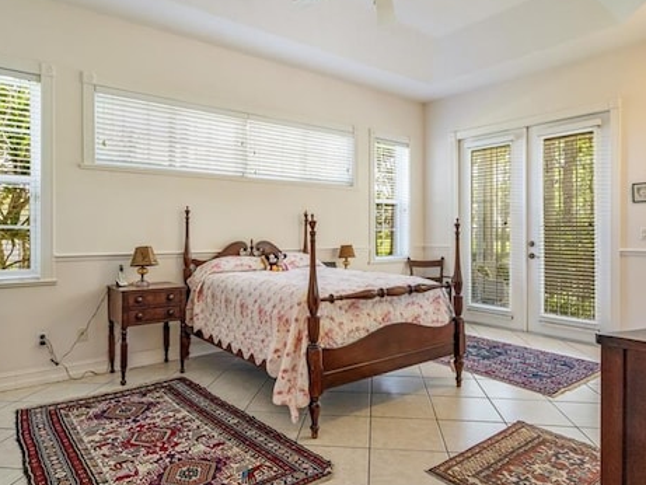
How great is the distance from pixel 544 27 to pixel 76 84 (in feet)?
14.1

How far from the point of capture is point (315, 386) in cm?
258

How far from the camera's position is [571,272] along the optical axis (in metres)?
4.77

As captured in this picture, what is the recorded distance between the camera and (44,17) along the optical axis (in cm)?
340

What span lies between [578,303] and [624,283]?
0.51m

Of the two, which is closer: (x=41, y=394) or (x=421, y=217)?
(x=41, y=394)

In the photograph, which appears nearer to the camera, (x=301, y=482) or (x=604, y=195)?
(x=301, y=482)

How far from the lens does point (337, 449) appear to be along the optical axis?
7.98 ft

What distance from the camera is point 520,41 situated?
14.6 ft

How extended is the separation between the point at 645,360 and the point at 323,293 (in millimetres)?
1889

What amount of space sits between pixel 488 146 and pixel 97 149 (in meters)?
4.34

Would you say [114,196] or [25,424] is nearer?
[25,424]

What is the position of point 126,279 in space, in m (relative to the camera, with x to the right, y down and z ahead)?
(-1.67, 0.31, 3.77)

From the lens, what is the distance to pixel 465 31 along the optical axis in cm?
488

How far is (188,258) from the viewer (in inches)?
159

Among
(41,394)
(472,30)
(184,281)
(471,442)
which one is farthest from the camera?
(472,30)

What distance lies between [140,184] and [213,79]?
1267mm

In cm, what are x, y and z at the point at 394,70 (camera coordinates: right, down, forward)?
(80, -194, 494)

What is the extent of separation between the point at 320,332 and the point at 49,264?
2293mm

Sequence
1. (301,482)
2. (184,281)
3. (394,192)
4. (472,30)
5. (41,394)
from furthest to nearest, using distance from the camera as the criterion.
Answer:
(394,192) → (472,30) → (184,281) → (41,394) → (301,482)

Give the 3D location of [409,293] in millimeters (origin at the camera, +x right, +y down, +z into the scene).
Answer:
(606, 354, 3098)

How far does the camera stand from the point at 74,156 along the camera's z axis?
356 centimetres

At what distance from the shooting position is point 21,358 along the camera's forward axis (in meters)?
3.35
